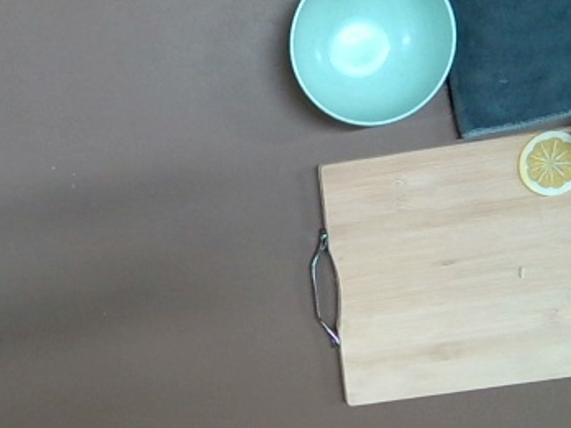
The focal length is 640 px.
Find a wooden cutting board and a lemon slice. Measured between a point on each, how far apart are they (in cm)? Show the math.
Wooden cutting board: pixel (458, 276), depth ~ 58.7 cm
Lemon slice: pixel (552, 163), depth ~ 56.2 cm
Gap across the image ~ 12.7 cm
Depth gap = 58.7 - 56.2 = 2.5 cm
Distance = sqrt(gap across the image**2 + depth gap**2) = sqrt(12.7**2 + 2.5**2) = 12.9 cm
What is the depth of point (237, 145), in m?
0.578
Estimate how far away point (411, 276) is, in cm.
58.8
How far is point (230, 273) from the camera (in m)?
0.600
